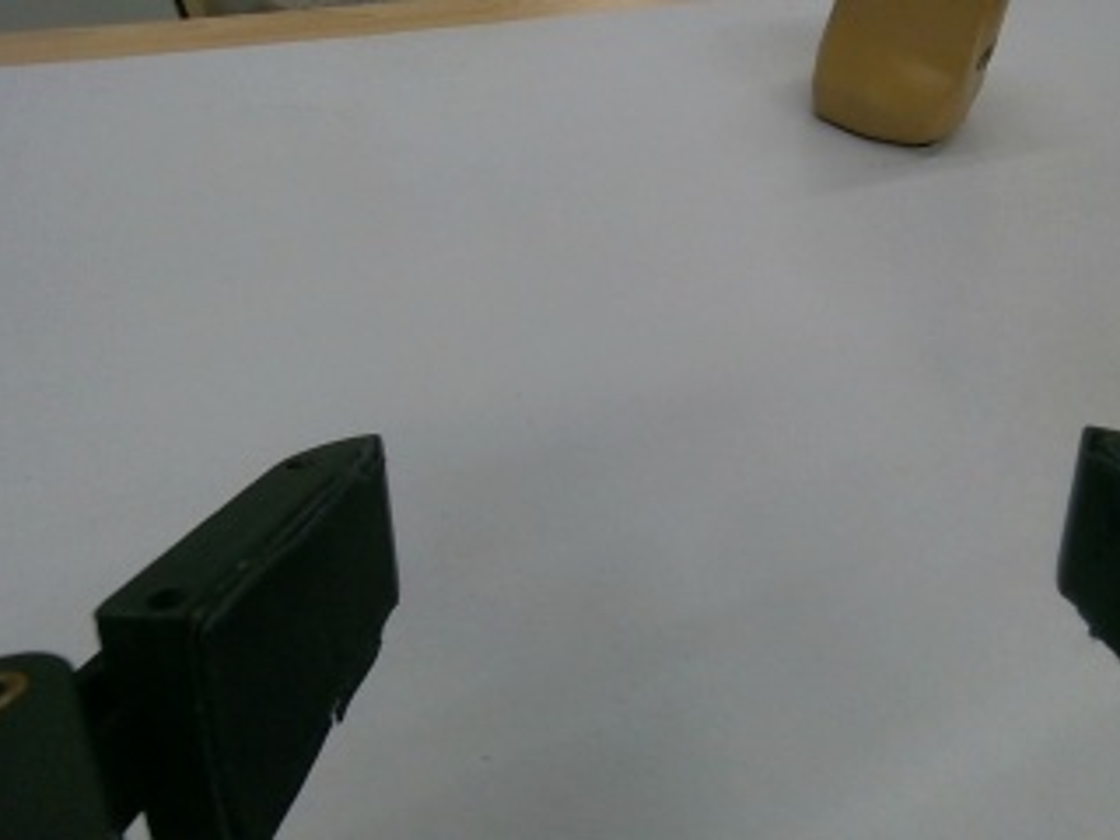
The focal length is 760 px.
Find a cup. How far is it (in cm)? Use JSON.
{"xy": [911, 71], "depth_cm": 28.8}
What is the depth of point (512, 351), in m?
0.216
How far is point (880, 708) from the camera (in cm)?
15.3
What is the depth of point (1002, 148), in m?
0.316
